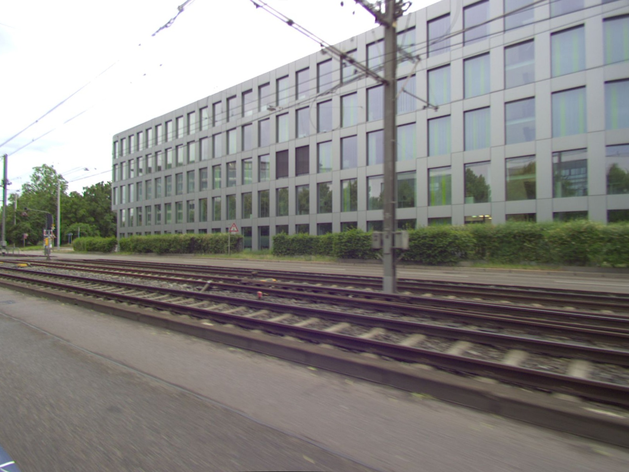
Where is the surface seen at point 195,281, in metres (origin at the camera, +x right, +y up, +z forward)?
(-4.65, -1.73, 14.99)

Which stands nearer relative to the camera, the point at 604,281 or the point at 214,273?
the point at 604,281

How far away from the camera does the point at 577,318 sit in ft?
24.3

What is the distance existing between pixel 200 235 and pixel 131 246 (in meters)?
13.7

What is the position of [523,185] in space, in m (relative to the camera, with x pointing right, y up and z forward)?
(13.64, 3.25, 26.89)

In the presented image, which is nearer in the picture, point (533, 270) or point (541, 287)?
point (541, 287)

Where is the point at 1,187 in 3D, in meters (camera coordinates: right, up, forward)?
(-33.19, 4.97, 39.21)

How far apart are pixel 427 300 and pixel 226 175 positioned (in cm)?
3645

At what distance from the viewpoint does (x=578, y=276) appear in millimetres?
16622

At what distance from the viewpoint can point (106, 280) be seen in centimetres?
1557

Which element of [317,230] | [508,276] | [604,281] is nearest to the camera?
[604,281]

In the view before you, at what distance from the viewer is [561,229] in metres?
17.6

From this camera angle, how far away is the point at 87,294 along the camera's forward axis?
34.5ft

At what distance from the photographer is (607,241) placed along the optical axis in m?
16.4

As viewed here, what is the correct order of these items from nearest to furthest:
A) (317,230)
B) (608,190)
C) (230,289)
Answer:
(230,289), (608,190), (317,230)

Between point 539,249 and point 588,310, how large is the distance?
11.8 meters

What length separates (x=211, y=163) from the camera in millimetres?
44336

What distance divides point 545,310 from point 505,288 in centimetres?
469

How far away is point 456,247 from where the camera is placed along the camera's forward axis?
21.8 m

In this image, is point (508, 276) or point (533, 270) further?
point (533, 270)

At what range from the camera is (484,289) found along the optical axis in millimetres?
12011

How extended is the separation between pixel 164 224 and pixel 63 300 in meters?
43.1

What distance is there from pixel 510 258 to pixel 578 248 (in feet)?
10.7
